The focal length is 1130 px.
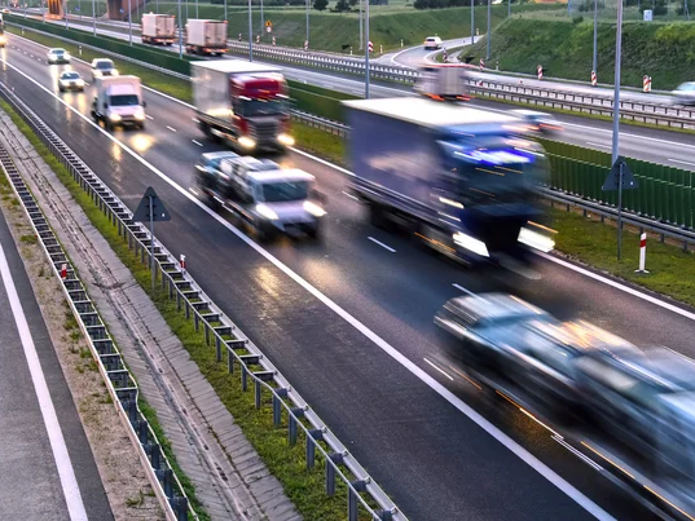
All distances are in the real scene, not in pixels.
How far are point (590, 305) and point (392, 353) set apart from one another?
557 cm

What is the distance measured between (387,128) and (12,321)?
39.9ft

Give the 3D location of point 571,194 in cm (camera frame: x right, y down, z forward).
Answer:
(714, -211, 3617)

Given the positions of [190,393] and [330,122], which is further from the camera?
[330,122]

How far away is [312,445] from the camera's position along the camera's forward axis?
1678 cm

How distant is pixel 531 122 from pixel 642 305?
6904 millimetres

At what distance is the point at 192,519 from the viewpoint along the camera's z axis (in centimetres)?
1504

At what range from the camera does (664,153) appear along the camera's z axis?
47431 mm

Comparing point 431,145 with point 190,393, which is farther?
point 431,145

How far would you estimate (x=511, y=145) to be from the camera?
27879mm

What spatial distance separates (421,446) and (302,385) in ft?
11.7

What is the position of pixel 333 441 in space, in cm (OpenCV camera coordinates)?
(-21, 268, 1680)

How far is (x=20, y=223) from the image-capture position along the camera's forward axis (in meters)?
35.1

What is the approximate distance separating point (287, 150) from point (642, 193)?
19106 millimetres

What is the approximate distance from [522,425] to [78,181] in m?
27.2

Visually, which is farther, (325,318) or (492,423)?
(325,318)

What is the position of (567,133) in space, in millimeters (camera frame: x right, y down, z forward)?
(10448, -6023, 53845)

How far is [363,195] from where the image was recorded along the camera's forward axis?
112ft

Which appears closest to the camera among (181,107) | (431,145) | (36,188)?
(431,145)

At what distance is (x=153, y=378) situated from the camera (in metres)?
21.7

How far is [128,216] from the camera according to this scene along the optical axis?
34957mm

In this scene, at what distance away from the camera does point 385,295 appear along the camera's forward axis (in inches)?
1040

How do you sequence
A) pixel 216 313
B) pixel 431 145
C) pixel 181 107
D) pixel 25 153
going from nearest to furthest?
pixel 216 313 < pixel 431 145 < pixel 25 153 < pixel 181 107
